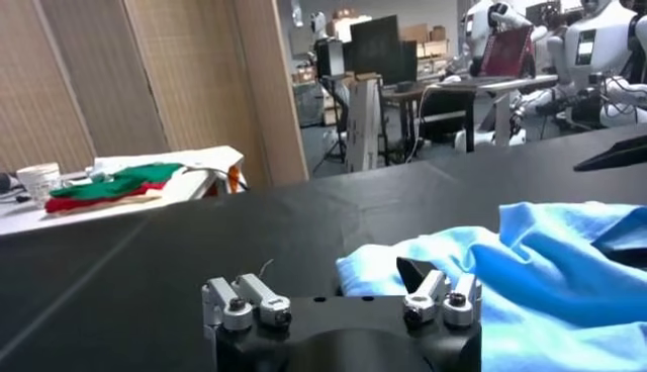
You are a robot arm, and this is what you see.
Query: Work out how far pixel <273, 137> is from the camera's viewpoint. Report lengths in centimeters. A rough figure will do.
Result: It's 179 centimeters away.
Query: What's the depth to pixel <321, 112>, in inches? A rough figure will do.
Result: About 223 inches from the camera.
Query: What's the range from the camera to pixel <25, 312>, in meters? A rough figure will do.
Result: Around 0.36 meters.
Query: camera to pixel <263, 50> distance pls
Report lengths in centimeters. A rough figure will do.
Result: Around 151 centimeters.
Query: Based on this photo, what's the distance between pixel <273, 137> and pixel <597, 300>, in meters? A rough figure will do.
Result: About 1.67 meters.
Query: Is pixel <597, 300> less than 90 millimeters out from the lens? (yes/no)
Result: no
